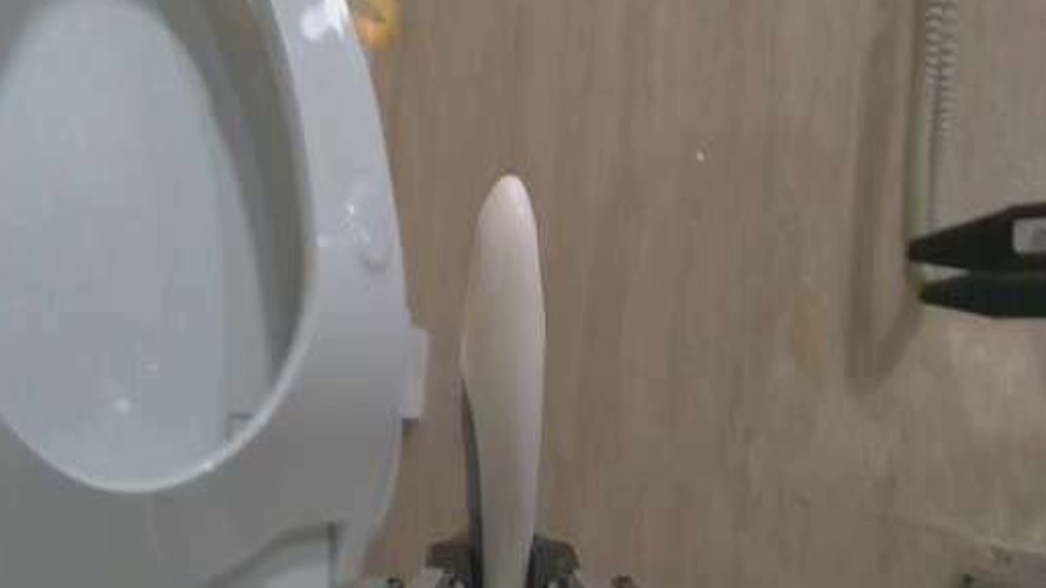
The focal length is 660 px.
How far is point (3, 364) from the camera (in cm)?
36.3
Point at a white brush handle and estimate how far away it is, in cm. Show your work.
Pixel: (501, 350)
Edges: (470, 406), (542, 406)
Apparent span = 542 - 470 = 72 px
Actual span ≈ 1.9 cm
Distance from the camera = focal length * actual span / apparent span = 660 * 1.9 / 72 = 17.4 cm
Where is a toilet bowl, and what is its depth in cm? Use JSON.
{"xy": [115, 339], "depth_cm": 41.6}
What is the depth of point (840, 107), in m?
0.60
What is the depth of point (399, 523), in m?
0.91
